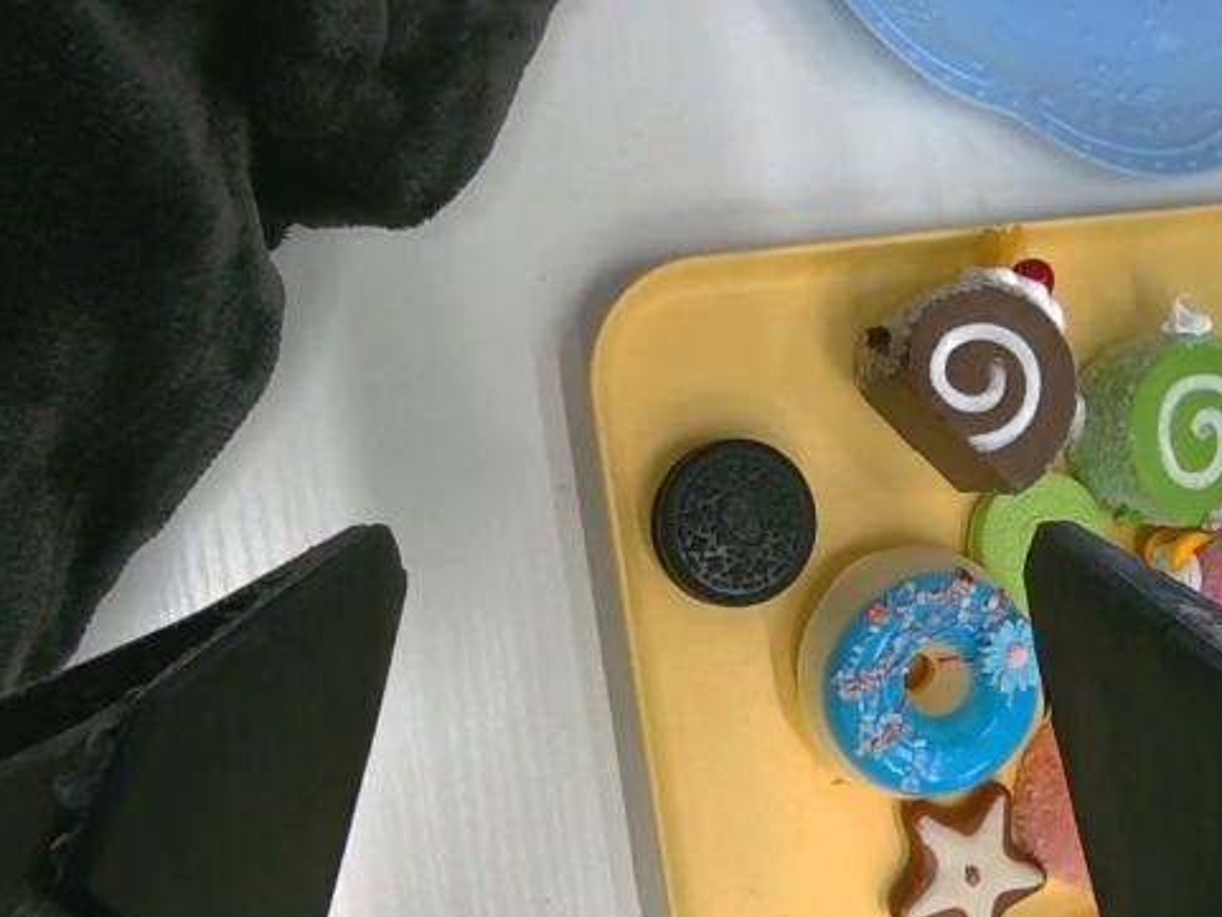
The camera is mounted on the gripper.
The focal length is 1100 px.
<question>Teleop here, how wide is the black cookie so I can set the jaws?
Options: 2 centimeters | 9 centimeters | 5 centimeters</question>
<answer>5 centimeters</answer>
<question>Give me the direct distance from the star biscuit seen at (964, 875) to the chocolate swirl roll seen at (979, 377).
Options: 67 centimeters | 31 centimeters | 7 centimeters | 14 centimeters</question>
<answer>14 centimeters</answer>
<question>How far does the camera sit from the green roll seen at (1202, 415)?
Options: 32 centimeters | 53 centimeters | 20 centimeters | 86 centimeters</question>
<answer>32 centimeters</answer>
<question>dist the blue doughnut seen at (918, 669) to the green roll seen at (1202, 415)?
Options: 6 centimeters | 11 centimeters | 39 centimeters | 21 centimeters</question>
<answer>11 centimeters</answer>
